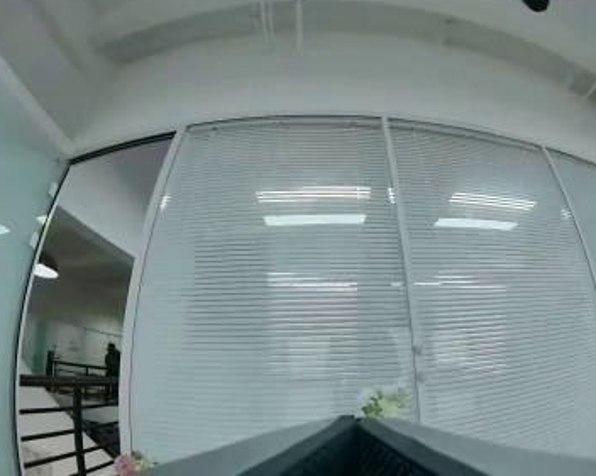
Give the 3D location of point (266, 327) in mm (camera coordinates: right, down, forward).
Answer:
(-121, 317, 893)

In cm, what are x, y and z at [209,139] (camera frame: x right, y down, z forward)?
(-48.7, -53.8, 141.5)

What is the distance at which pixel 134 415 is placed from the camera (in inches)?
29.90

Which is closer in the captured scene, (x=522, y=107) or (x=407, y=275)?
(x=407, y=275)

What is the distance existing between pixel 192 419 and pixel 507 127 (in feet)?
7.662

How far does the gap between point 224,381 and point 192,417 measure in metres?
0.177

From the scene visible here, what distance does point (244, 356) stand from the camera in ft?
2.783

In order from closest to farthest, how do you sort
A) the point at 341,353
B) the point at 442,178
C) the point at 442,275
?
the point at 341,353, the point at 442,275, the point at 442,178

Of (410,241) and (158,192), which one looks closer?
(410,241)

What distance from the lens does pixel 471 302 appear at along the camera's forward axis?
85.3 cm

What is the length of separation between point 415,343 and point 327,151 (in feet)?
3.258

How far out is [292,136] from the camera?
4.504 feet

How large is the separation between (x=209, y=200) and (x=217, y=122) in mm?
536

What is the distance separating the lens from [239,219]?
113.2 centimetres

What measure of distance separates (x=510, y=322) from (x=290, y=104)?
5.239ft

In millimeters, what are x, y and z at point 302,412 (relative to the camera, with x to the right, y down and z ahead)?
(-9, 578, 735)

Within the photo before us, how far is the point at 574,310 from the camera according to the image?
0.762 meters

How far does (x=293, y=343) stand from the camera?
857 millimetres

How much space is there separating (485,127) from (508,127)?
0.239 m

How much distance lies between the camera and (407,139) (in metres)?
1.313

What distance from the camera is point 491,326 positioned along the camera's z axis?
31.33 inches

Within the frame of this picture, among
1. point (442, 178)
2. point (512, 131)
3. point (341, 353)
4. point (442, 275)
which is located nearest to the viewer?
point (341, 353)

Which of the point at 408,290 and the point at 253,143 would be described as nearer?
the point at 408,290
